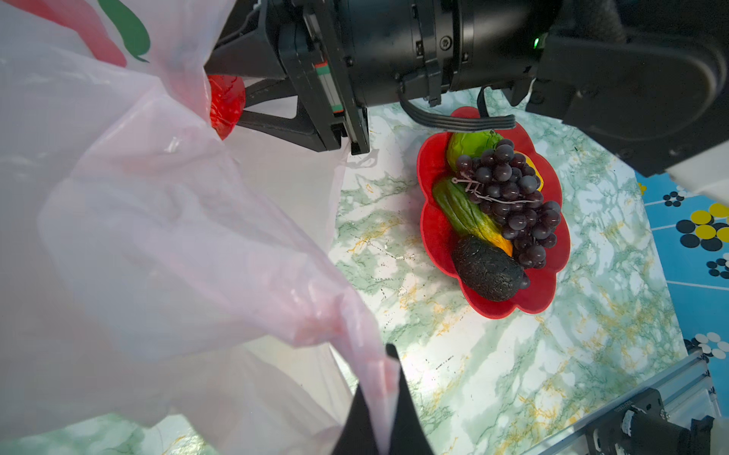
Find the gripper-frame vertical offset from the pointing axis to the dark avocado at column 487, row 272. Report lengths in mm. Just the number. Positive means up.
-93
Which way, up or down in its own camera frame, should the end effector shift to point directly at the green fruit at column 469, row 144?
up
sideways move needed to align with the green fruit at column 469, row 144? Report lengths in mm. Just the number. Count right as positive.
110
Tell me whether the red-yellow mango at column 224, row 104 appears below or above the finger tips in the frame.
above
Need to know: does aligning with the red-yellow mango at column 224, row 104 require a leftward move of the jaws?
yep
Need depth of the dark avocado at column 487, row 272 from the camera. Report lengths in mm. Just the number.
279
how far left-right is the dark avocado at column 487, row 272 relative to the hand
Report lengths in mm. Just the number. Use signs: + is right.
120
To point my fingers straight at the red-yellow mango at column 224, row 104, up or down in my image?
up
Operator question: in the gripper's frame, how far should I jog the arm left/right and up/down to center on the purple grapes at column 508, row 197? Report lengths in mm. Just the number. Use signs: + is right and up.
138, -21
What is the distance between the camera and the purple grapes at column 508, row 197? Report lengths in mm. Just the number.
270
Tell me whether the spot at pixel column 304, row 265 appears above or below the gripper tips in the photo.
above
